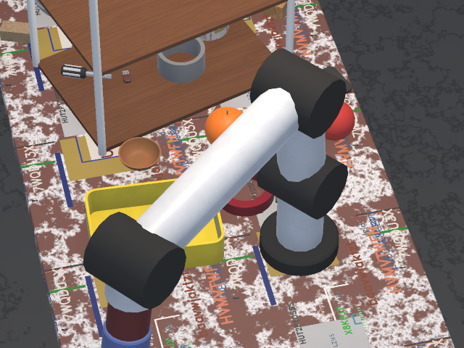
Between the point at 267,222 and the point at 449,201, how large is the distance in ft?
4.054

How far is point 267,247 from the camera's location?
3470 millimetres

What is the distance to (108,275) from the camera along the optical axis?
117.67 inches

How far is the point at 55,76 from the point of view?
378.7cm

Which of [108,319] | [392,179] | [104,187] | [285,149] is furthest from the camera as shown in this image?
[392,179]

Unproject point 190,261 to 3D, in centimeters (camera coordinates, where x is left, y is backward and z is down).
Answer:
(7.3, -347.1, 15.3)

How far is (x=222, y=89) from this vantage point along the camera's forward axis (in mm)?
3767

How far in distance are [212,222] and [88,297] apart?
0.900 ft

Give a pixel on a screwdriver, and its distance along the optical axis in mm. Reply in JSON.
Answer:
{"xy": [78, 72], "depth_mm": 3768}

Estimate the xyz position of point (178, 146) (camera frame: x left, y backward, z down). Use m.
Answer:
(0.099, -3.679, -0.051)

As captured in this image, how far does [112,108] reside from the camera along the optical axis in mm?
3732

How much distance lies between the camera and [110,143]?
3671mm

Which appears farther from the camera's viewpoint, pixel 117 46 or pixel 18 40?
pixel 18 40

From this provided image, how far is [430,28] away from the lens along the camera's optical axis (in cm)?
505.6

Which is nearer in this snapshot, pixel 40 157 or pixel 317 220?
pixel 317 220

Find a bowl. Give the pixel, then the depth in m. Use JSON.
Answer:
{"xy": [139, 153], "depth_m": 3.661}

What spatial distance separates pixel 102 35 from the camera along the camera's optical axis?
3.579m

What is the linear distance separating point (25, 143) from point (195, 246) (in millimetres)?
440

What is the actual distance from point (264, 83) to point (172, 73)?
2.017ft
